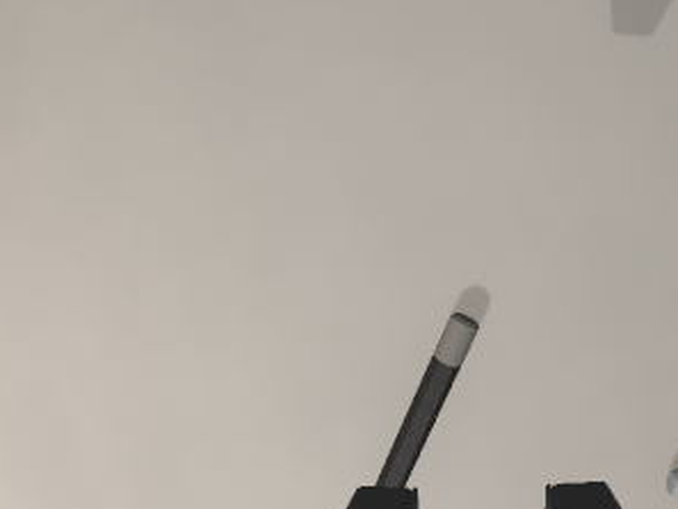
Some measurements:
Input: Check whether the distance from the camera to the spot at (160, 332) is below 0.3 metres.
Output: yes
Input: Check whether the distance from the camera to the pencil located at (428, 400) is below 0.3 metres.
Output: yes
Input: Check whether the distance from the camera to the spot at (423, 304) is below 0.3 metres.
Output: yes
